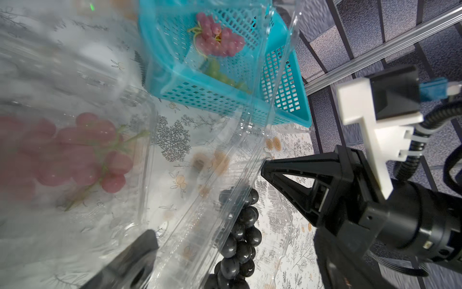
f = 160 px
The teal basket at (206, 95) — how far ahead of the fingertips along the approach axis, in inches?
Around 6.1 in
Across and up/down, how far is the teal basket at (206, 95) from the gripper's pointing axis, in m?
Left 0.036 m / up 0.044 m
